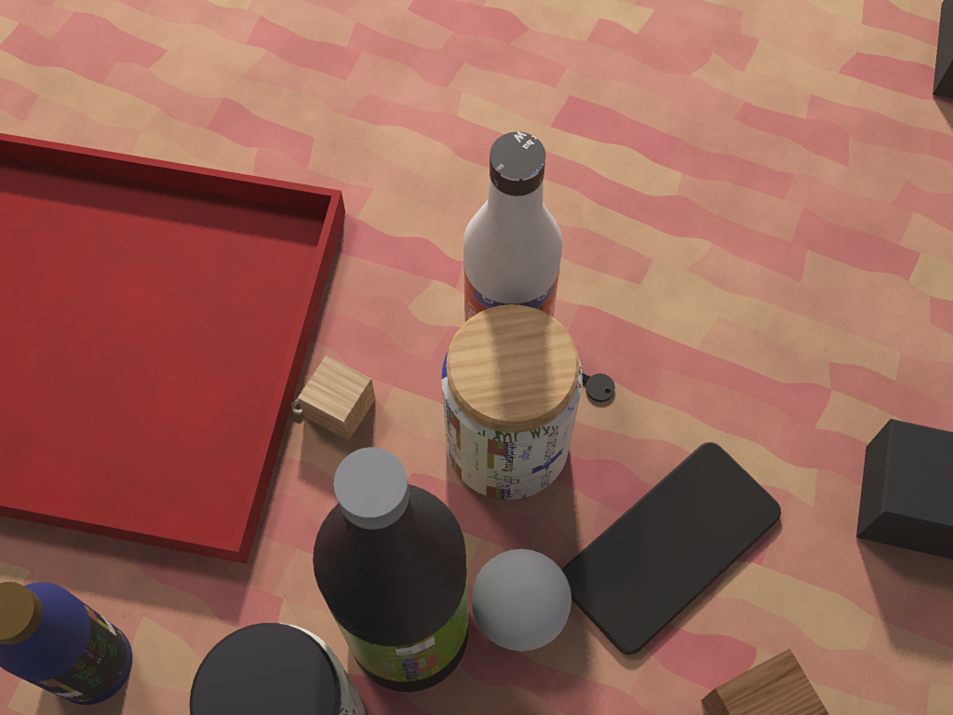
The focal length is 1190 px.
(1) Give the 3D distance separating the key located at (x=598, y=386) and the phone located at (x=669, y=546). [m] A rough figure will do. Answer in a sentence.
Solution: From the key located at (x=598, y=386) to the phone located at (x=669, y=546) it is 0.12 meters.
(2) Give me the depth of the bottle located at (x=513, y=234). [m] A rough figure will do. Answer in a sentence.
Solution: The estimated depth of the bottle located at (x=513, y=234) from the camera is 0.68 meters.
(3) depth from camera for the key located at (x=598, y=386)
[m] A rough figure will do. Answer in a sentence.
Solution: The z-distance from the camera to the key located at (x=598, y=386) is 0.82 meters.
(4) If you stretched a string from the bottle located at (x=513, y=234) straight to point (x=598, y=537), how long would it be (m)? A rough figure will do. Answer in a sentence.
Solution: The distance separating the bottle located at (x=513, y=234) and point (x=598, y=537) is roughly 0.22 meters.
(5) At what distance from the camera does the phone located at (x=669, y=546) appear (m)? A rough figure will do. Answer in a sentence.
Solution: The camera sees the phone located at (x=669, y=546) at a depth of 0.77 meters.
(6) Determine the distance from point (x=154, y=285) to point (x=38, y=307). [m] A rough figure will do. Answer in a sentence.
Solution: From point (x=154, y=285) to point (x=38, y=307) it is 0.08 meters.
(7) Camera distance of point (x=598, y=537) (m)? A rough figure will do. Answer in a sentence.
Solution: In this image, the depth of point (x=598, y=537) is roughly 0.78 meters.
